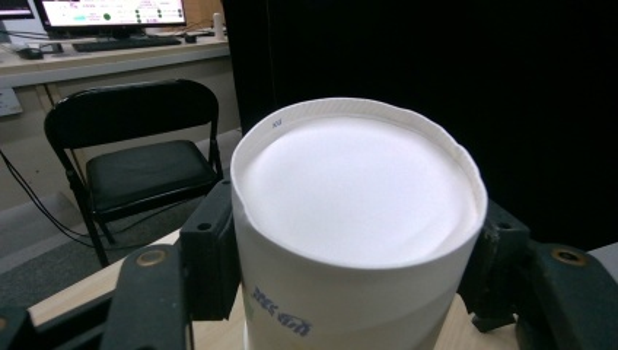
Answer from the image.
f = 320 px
Input: From the camera, how far is the surface at (337,251)? Use a full sentence.
Output: The camera's distance to the surface at (337,251) comes out to 6.3 cm.
Input: How far back from the lens is the surface at (61,53)? Use a full sentence.
Output: From the lens, the surface at (61,53) is about 130.0 cm away.
Input: depth check: the surface at (35,72) beyond the surface at (86,102)?
Output: yes
Input: Taking the surface at (287,196) as the closer one, how much farther is the surface at (2,194)? Use a full sentence.
Output: From the viewpoint, the surface at (2,194) is farther than the surface at (287,196) by approximately 110.3 cm.
Input: Find the distance between the surface at (207,183) and the camera. Use a full sentence.
Output: The depth of the surface at (207,183) is 108.7 cm.
